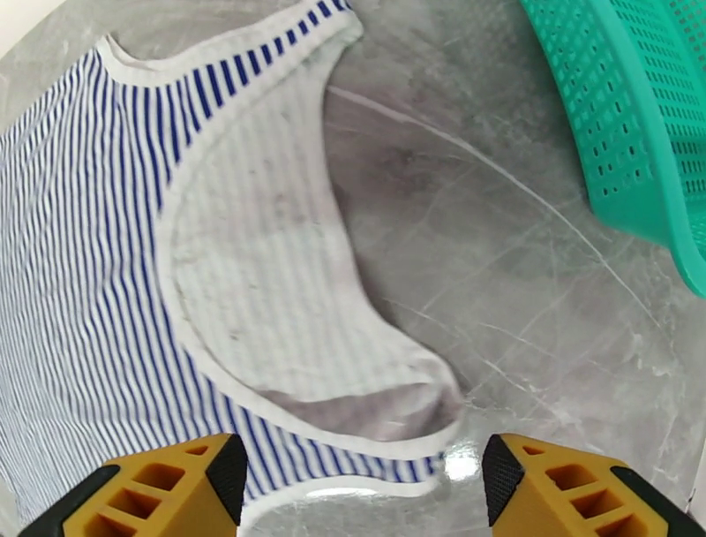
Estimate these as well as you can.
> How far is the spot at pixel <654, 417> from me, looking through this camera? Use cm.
roughly 19.2 centimeters
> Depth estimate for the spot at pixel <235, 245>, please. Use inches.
roughly 7.8 inches
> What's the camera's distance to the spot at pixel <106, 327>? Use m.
roughly 0.199 meters
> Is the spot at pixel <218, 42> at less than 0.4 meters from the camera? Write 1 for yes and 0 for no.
1
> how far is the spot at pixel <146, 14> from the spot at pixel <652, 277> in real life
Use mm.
roughly 426 millimeters
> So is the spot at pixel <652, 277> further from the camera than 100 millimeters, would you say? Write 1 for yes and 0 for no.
1
